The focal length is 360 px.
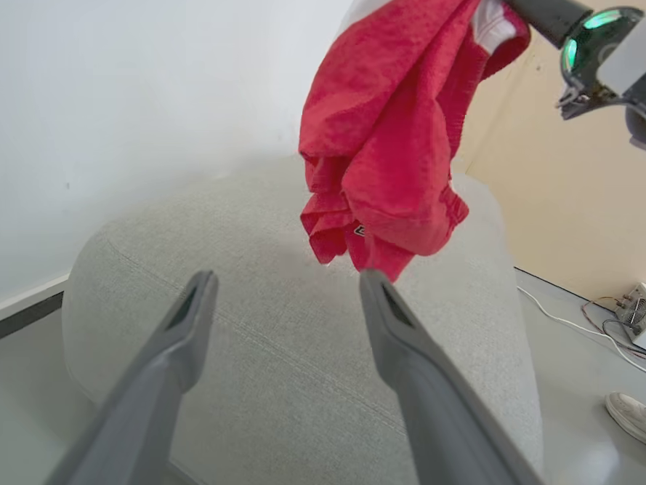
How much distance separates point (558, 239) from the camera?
142.3cm

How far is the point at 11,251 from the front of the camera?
509 mm

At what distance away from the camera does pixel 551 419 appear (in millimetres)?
878

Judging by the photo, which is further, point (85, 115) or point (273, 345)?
point (85, 115)

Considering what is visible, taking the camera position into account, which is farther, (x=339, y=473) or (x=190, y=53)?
(x=190, y=53)

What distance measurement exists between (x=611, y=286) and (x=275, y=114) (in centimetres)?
138.8

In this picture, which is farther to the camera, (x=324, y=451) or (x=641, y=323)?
(x=641, y=323)

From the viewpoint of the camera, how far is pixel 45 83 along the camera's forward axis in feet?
1.497

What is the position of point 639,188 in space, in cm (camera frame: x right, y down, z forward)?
(105.1, -17.9, 127.5)

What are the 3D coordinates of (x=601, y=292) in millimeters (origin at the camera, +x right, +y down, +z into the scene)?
(1053, 192, 1442)

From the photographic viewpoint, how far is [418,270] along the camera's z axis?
1.524 feet

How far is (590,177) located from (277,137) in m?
1.086

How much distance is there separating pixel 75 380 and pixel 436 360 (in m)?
0.521

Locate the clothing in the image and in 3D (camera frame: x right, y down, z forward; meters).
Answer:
(388, 135), at (0.041, -0.069, 0.236)

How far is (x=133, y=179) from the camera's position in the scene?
0.696 m

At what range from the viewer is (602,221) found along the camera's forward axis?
135.2 centimetres

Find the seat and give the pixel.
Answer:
(286, 354)

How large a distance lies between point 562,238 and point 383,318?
1.595 m

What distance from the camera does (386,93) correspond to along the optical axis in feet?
0.741
